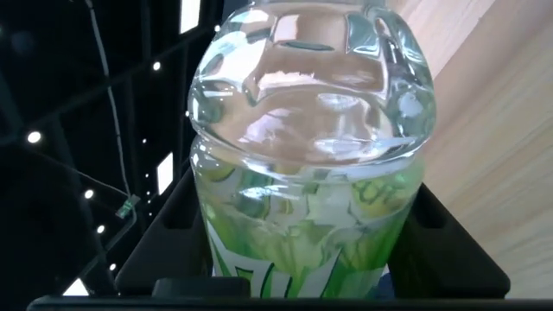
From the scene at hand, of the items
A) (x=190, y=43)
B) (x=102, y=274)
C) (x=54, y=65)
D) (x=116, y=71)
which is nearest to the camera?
(x=54, y=65)

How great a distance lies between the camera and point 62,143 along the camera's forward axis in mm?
2537

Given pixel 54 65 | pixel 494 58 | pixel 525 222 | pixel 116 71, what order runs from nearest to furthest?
pixel 525 222 < pixel 494 58 < pixel 54 65 < pixel 116 71

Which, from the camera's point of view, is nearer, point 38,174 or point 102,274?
point 38,174

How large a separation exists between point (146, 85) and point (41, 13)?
1.130 m

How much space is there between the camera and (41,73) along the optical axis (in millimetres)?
2156

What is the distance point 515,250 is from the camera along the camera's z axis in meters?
0.168

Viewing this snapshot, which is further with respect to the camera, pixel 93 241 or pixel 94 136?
pixel 93 241

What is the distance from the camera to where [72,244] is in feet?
10.425

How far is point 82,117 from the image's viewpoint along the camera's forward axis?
2591 mm

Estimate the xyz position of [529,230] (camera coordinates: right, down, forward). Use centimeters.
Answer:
(14.7, 4.4, 16.5)

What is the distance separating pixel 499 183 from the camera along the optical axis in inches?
7.96

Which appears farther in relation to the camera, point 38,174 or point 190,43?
point 190,43

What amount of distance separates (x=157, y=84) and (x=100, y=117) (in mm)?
724

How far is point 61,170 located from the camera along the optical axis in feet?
8.685

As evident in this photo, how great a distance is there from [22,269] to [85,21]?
8.080ft

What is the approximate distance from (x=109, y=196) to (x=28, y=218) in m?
0.815

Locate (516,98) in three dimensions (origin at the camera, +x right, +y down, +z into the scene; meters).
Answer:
(0.190, -0.045, 0.224)

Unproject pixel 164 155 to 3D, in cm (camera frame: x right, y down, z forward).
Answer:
(-154.1, 0.8, 388.2)

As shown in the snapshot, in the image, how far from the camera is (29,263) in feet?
9.209

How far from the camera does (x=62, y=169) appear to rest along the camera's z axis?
2.651 meters

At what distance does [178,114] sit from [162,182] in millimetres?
1083

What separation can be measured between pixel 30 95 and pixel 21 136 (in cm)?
34.6
